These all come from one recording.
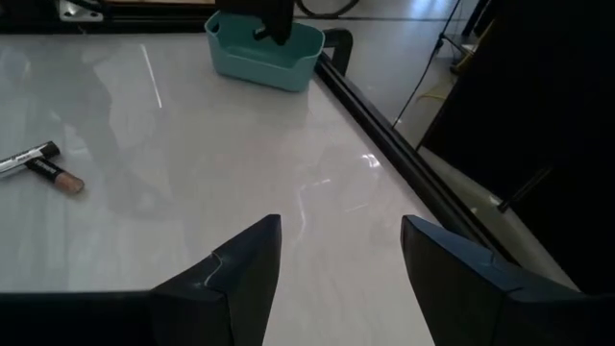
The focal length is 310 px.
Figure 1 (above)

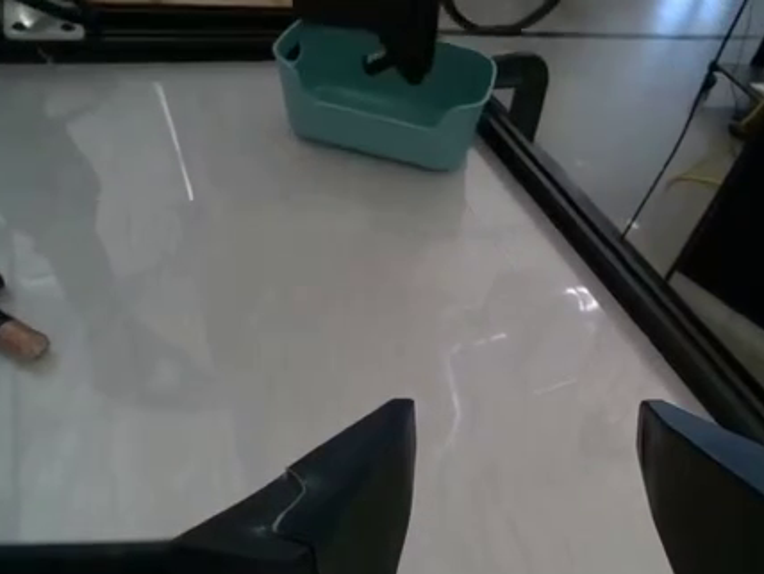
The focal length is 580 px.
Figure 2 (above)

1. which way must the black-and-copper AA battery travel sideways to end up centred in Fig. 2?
right
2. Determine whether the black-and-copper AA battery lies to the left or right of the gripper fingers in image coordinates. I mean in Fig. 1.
left
